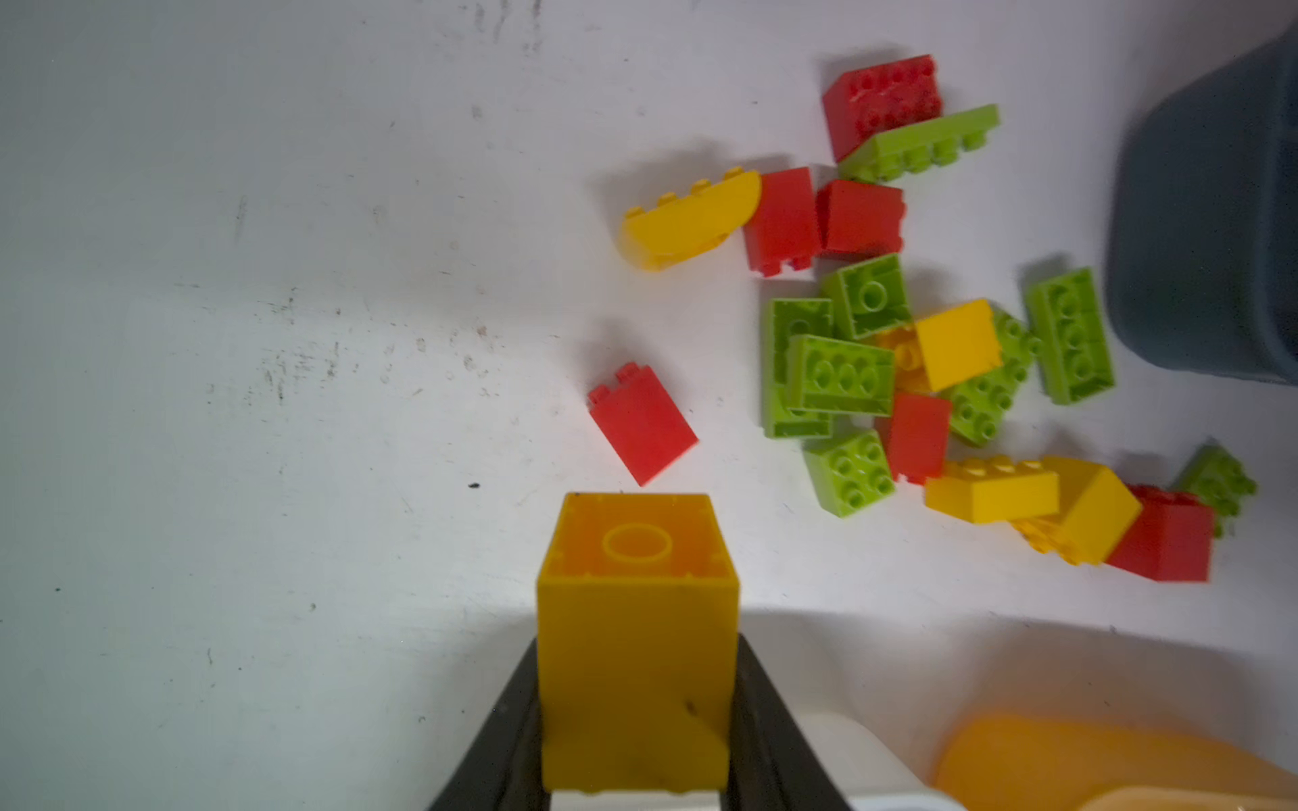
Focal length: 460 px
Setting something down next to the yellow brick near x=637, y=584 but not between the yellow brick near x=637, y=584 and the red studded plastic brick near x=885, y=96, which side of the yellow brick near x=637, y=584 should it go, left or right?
left
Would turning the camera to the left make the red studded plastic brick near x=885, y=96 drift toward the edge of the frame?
yes
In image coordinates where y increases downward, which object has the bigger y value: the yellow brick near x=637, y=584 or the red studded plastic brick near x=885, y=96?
the yellow brick
